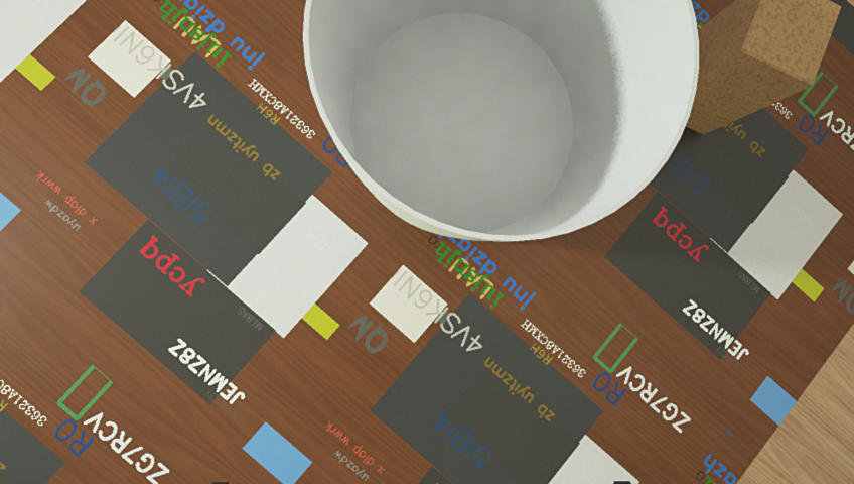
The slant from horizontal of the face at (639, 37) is 85°.
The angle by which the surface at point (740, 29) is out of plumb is 0°.
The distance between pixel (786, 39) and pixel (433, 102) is 0.154 m.
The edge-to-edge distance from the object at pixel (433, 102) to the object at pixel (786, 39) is 0.036 m.
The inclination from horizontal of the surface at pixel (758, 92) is 90°.
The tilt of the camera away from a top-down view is 7°.
